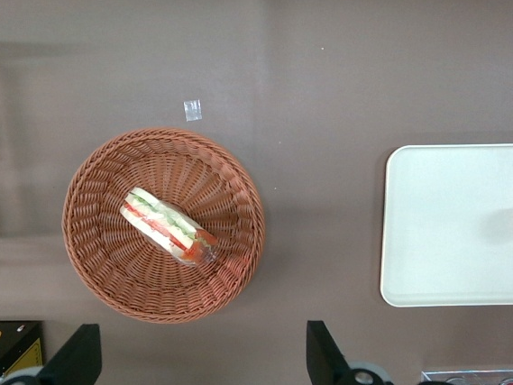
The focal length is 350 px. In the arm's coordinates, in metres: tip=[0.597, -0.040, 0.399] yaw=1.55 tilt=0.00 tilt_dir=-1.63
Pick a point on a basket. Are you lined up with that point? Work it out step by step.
Basket: pixel (177, 164)
Going straight down, the gripper lands at: (219, 191)
Offset right in the image ≈ -0.065 m
Offset up in the image ≈ 0.043 m
Image right, in the arm's axes = (cos(yaw), sin(yaw)) = (cos(1.55), sin(1.55)) = (0.021, 1.000)
Image up, in the arm's axes = (-sin(yaw), cos(yaw)) = (-1.000, 0.021)
Move = offset right × image right + offset up × image up = -0.065 × (0.021, 1.000) + 0.043 × (-1.000, 0.021) = (-0.044, -0.064) m
Target = tip + move = (0.597, -0.040) + (-0.044, -0.064) = (0.553, -0.104) m
Length of the move = √((-0.044)² + (-0.064)²) = 0.078 m
Lined up (within 0.02 m)? 0.078 ≥ 0.02, so no
